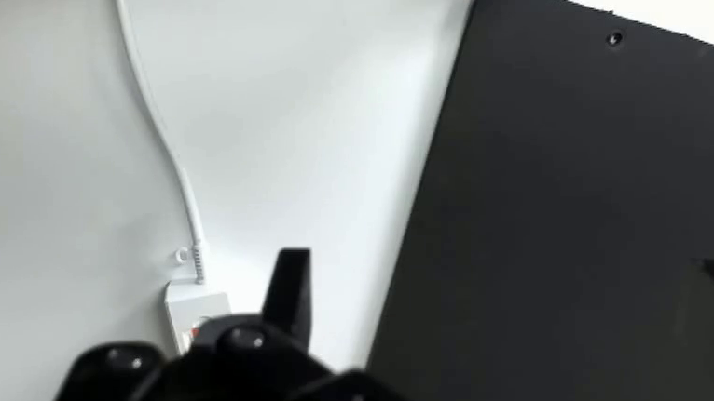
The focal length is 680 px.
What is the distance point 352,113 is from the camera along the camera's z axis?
519 mm

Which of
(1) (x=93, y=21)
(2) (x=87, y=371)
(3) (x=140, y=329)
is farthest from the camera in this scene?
(3) (x=140, y=329)

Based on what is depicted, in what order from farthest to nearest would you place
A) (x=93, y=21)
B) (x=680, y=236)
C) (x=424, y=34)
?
(x=680, y=236), (x=424, y=34), (x=93, y=21)

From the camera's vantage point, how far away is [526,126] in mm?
539

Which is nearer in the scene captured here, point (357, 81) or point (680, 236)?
point (357, 81)

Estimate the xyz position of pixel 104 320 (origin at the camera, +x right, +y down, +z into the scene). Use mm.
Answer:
(-196, 94, 536)

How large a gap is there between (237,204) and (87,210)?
10.9cm

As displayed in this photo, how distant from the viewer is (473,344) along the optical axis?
1.931 ft

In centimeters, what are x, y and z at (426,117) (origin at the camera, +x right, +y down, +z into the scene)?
(5.4, -6.4, 52.9)

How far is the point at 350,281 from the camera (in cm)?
55.9

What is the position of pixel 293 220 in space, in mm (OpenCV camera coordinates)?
(-50, 15, 536)

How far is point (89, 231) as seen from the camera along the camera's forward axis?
51.5cm

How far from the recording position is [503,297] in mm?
579

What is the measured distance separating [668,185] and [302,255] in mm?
499

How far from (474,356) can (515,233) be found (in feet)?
0.383

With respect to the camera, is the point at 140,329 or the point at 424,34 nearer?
the point at 424,34

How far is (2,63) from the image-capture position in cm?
47.2

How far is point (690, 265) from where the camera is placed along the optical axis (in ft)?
1.929

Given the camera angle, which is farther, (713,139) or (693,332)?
(713,139)

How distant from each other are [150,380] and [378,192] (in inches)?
17.37

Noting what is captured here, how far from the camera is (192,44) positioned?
19.17 inches

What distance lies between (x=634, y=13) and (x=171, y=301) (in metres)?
0.419

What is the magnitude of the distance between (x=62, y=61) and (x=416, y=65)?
0.824 ft
